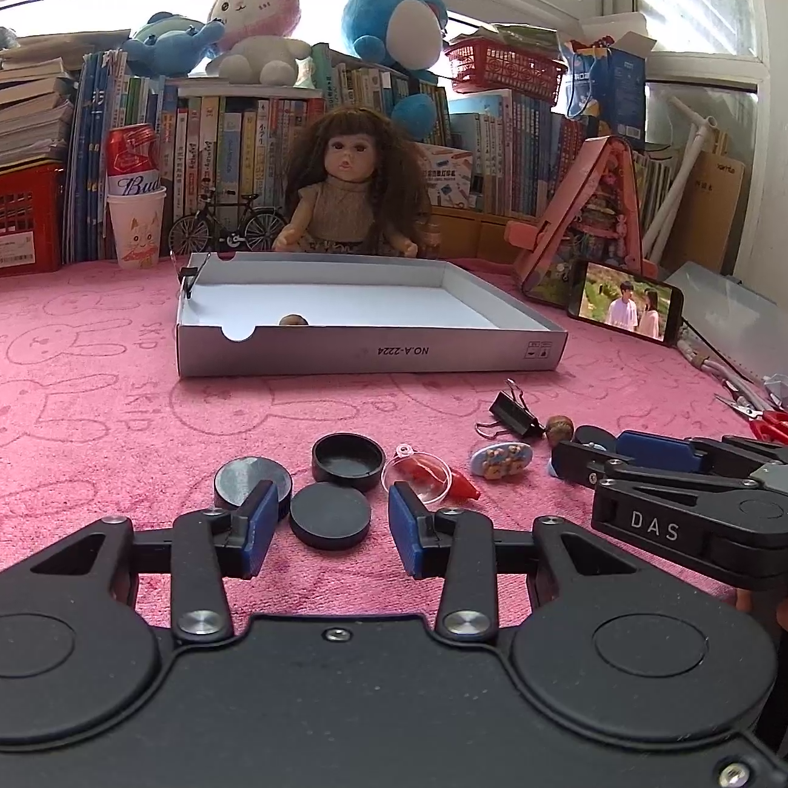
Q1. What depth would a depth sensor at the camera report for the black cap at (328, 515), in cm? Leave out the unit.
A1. 17.9

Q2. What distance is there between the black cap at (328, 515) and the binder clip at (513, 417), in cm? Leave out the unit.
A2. 14.7

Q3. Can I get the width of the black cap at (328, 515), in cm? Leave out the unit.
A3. 3.2

